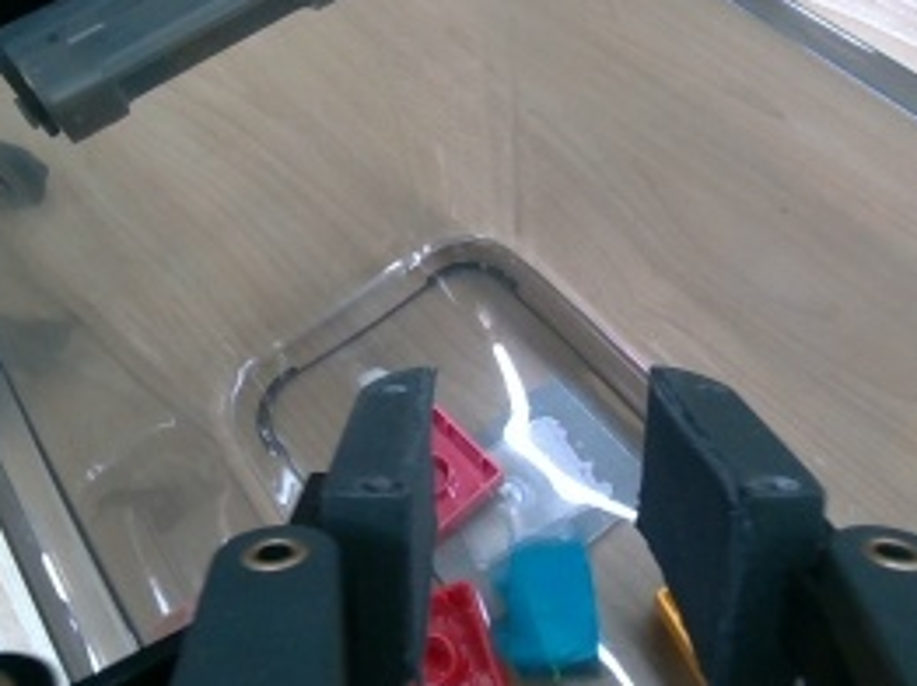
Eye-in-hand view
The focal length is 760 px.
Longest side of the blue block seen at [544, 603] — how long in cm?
about 3.7 cm
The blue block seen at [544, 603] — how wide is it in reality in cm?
about 2.7 cm
